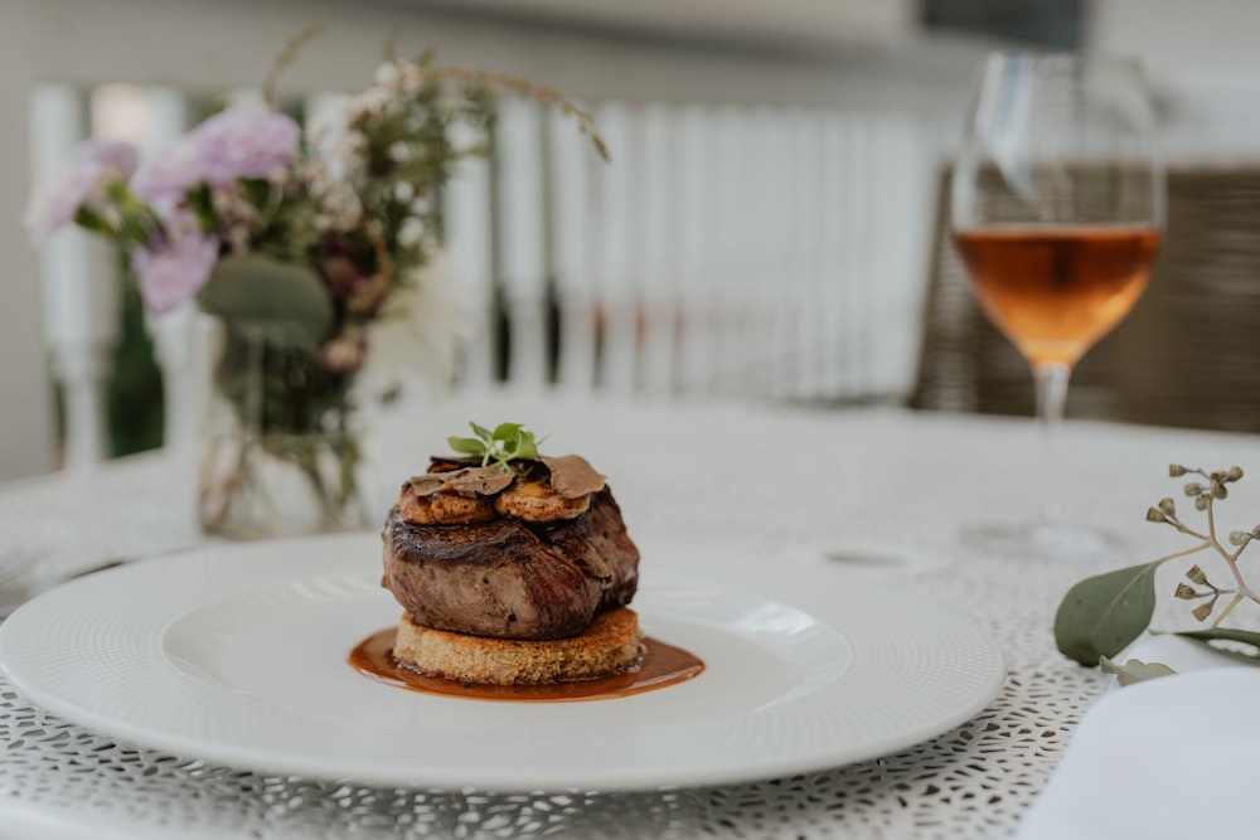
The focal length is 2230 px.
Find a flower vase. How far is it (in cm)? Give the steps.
Pixel: (279, 441)
Edges: (263, 328), (294, 534)
Span in the image = sqrt((294 - 263)**2 + (534 - 328)**2) = 208 px
Actual span ~ 8.6 cm
Distance from the camera = focal length * actual span / span in the image = 2230 * 8.6 / 208 = 92.2 cm
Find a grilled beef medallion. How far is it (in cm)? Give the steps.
Pixel: (508, 549)
Edges: (384, 547), (636, 552)
Span in the image = sqrt((636 - 384)**2 + (552 - 547)**2) = 252 px
Actual span ~ 7.7 cm
Distance from the camera = focal length * actual span / span in the image = 2230 * 7.7 / 252 = 68.1 cm
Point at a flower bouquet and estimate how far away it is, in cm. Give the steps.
Pixel: (289, 266)
Edges: (203, 523), (389, 59)
Span in the image = sqrt((389 - 203)**2 + (523 - 59)**2) = 500 px
Actual span ~ 20.5 cm
Distance from the camera = focal length * actual span / span in the image = 2230 * 20.5 / 500 = 91.4 cm
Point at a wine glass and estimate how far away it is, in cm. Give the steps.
Pixel: (1056, 234)
Edges: (1045, 556), (1064, 57)
Span in the image = sqrt((1064 - 1045)**2 + (556 - 57)**2) = 499 px
Actual span ~ 19.8 cm
Distance from the camera = focal length * actual span / span in the image = 2230 * 19.8 / 499 = 88.5 cm
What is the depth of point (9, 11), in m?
1.237
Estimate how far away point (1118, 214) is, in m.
0.875
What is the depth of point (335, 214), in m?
0.910
